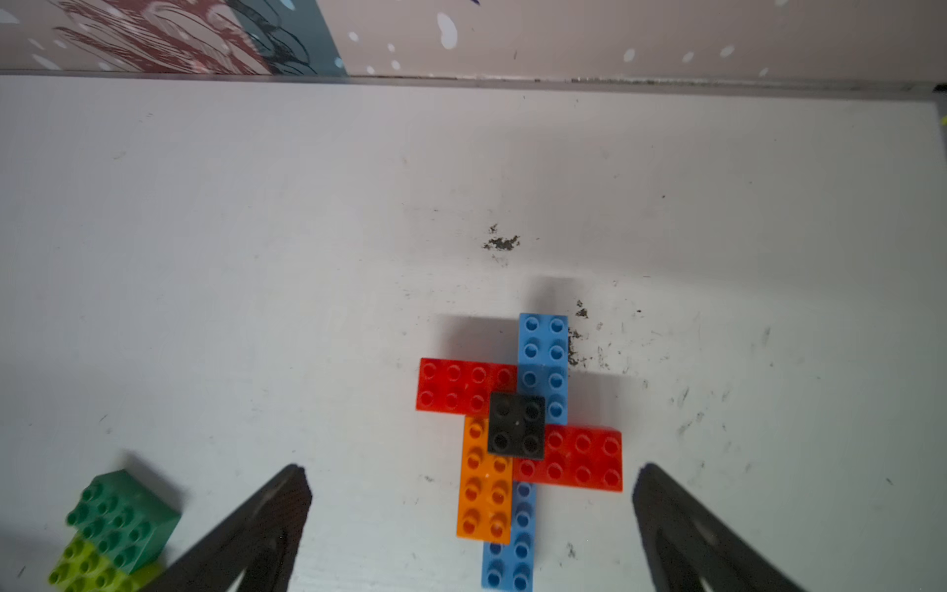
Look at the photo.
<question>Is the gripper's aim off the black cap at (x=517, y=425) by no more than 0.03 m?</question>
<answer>No</answer>
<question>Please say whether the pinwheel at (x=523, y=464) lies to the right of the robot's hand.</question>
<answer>Yes</answer>
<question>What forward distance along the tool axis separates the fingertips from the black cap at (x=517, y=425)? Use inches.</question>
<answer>2.9 in</answer>
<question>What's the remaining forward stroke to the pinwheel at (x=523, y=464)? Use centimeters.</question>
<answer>7.2 cm</answer>
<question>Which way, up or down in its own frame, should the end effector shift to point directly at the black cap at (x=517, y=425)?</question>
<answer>Down</answer>
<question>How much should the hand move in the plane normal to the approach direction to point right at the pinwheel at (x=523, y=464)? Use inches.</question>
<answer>Right by 1.2 in; down by 3.4 in</answer>
